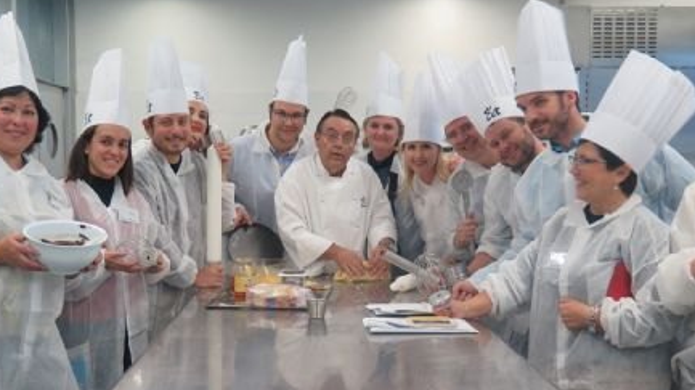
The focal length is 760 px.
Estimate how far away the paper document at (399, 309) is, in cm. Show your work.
Edges: (365, 309), (433, 308)
Actual span ≈ 18.7 cm
Span in pixels = sqrt((433 - 365)^2 + (309 - 308)^2) = 68 px
Distance = focal length * actual span / span in pixels = 760 * 18.7 / 68 = 209.0 cm
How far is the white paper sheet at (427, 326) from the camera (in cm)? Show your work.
Edges: (363, 325), (472, 325)
Actual span ≈ 26.7 cm
Span in pixels = 472 - 363 = 109 px
Distance = focal length * actual span / span in pixels = 760 * 26.7 / 109 = 186.2 cm
